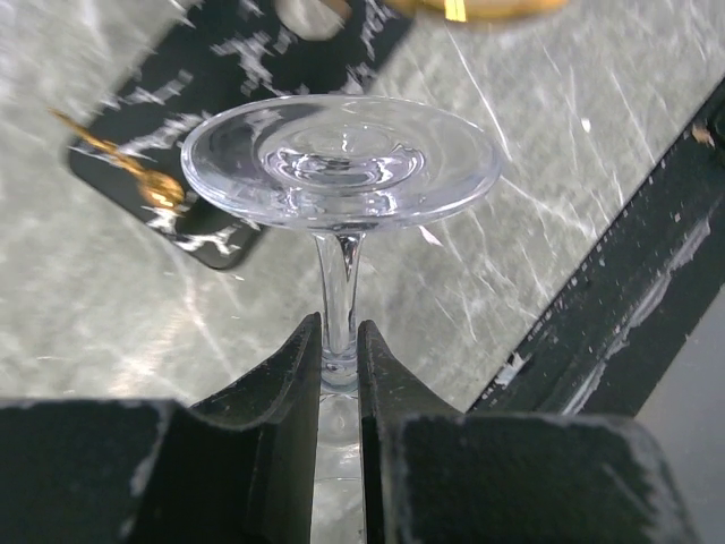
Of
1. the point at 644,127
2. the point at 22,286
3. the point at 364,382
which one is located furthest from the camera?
the point at 644,127

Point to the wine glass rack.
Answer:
(228, 51)

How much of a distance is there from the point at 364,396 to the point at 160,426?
54 millimetres

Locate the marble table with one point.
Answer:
(544, 149)

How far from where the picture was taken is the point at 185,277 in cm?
32.6

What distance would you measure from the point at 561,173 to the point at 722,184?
0.161 meters

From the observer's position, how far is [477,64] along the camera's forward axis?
0.375 m

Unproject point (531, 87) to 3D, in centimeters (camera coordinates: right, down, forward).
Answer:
(14.8, -16.2, 38.2)

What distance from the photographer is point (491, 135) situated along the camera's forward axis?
1.224 feet

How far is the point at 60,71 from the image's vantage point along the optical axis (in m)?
0.320

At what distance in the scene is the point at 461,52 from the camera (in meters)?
0.374

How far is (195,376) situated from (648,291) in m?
0.384

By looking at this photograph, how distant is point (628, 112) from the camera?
397mm

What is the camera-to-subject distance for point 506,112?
37.7cm

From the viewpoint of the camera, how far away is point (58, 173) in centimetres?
31.6

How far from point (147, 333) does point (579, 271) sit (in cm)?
35.0

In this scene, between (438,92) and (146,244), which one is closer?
(146,244)

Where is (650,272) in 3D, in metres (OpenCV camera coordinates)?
(0.256, -0.002, 0.388)

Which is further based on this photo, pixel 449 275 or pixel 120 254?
pixel 449 275
